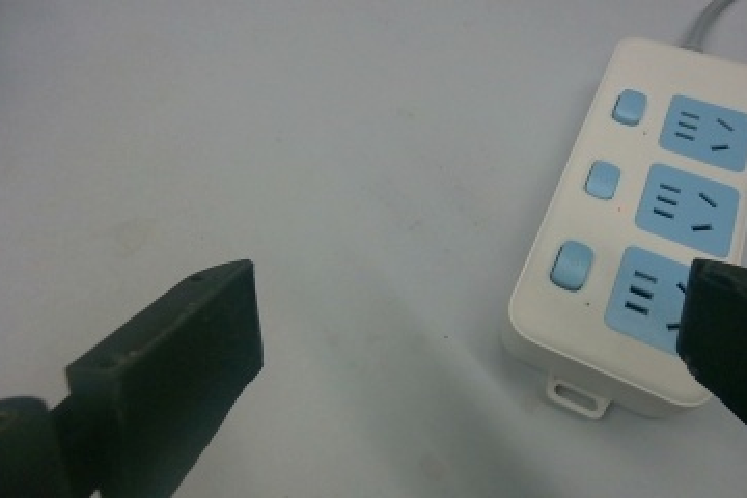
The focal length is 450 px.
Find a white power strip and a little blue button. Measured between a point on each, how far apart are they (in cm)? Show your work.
White power strip: at (650, 202), depth ~ 17.2 cm
Little blue button: at (571, 266), depth ~ 15.9 cm
Difference across the image ~ 4.2 cm
Depth difference = 17.2 - 15.9 = 1.3 cm
Straight-line distance = sqrt(difference across the image**2 + depth difference**2) = sqrt(4.2**2 + 1.3**2) = 4.4 cm
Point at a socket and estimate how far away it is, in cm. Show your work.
Location: (687, 210)
Edges: (644, 195), (733, 223)
Apparent span = sqrt((733 - 644)**2 + (223 - 195)**2) = 93 px
Real span ~ 3.3 cm
Distance from the camera = focal length * real span / apparent span = 450 * 3.3 / 93 = 16.0 cm
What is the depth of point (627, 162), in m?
0.182
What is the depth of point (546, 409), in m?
0.166
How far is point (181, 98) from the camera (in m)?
0.248
